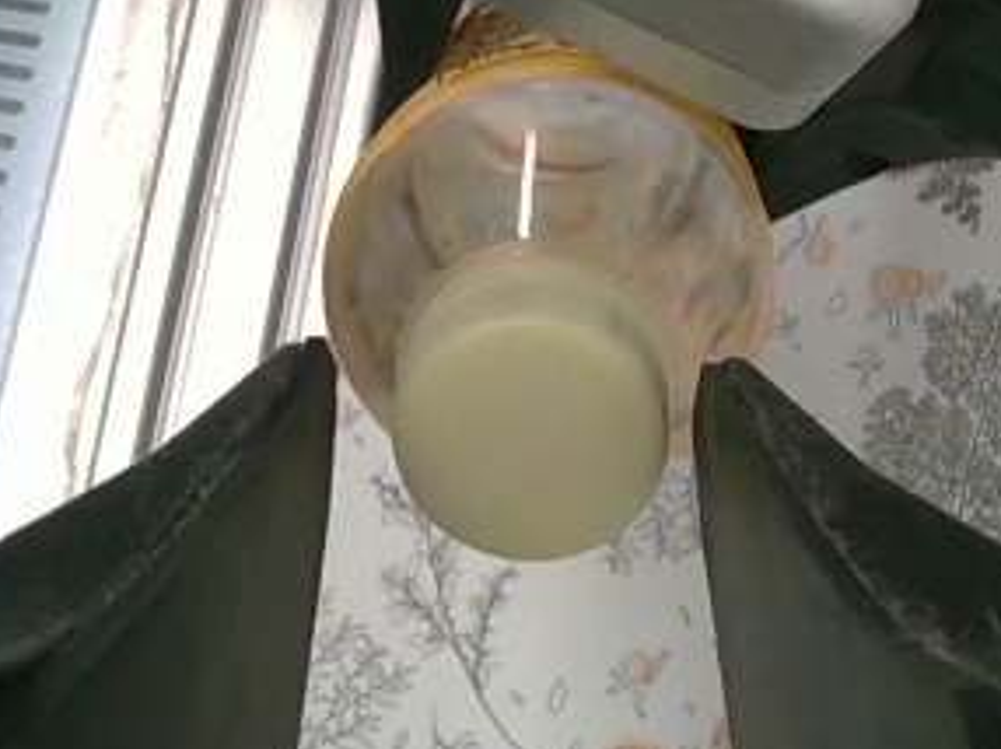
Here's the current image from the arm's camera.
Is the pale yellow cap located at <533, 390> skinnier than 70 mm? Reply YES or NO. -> YES
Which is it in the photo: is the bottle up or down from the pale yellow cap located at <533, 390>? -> up
